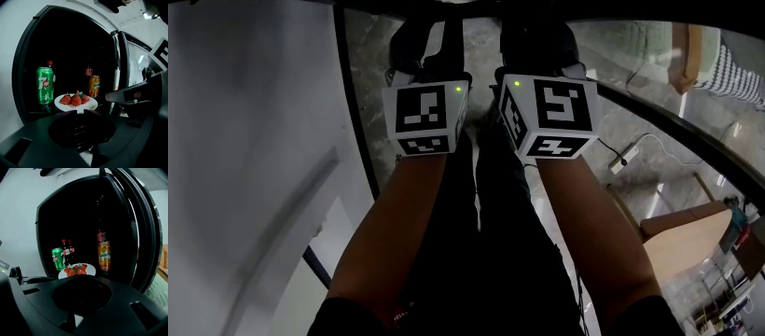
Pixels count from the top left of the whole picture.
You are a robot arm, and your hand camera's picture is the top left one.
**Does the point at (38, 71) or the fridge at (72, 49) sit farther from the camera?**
the fridge at (72, 49)

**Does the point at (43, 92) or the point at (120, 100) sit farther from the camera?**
the point at (43, 92)

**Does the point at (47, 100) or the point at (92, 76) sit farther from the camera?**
the point at (92, 76)

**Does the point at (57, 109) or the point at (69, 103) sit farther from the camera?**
the point at (69, 103)

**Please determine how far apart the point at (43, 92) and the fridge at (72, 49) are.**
11.1 inches

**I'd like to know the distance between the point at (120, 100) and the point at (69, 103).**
5.3 inches

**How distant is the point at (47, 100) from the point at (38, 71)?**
3.4 inches

